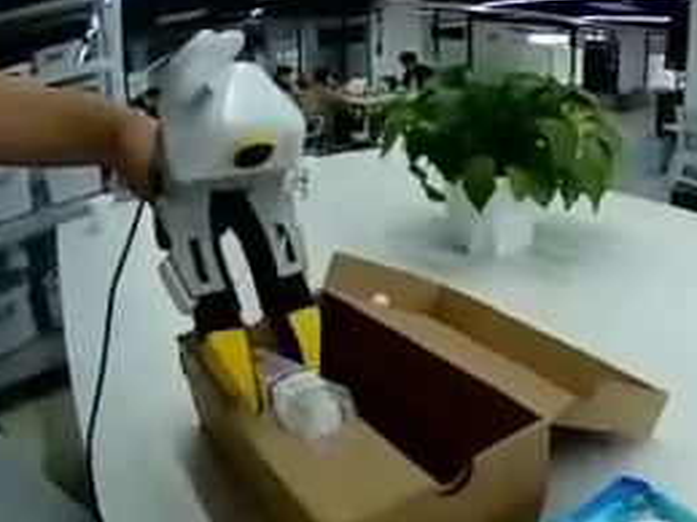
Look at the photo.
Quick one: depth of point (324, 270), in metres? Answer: 0.875 metres
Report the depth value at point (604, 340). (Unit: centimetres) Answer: 57.3 centimetres
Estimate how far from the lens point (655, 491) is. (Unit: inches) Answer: 11.6 inches
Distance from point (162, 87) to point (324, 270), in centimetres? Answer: 60.5 centimetres
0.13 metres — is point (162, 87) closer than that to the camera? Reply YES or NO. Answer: NO
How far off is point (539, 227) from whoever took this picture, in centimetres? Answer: 99.4 centimetres
